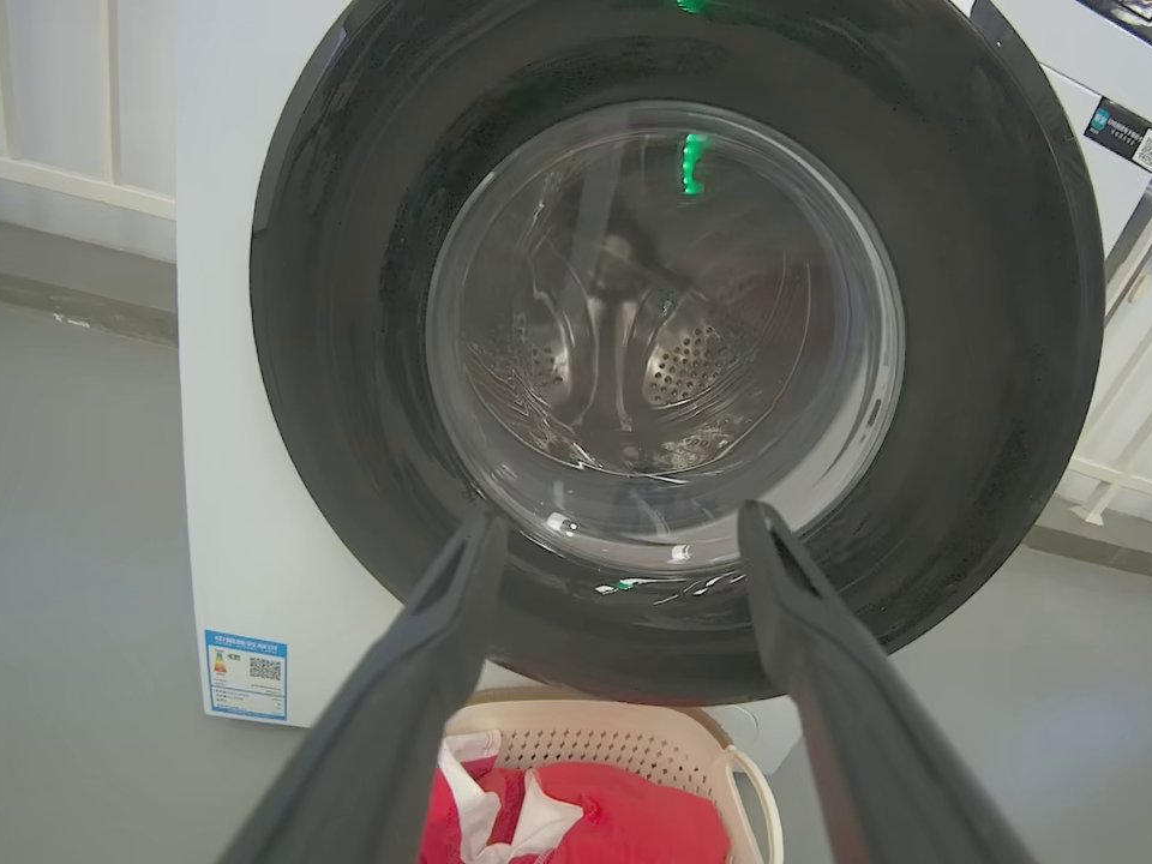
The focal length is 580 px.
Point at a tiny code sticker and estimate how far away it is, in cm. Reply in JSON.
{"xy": [246, 661], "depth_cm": 46.7}
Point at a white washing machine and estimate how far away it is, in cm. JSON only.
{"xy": [822, 196], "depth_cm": 33.3}
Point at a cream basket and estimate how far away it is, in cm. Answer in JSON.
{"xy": [646, 739], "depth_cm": 52.1}
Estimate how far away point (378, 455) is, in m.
0.36
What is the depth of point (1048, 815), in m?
0.68
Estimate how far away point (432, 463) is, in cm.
38.2
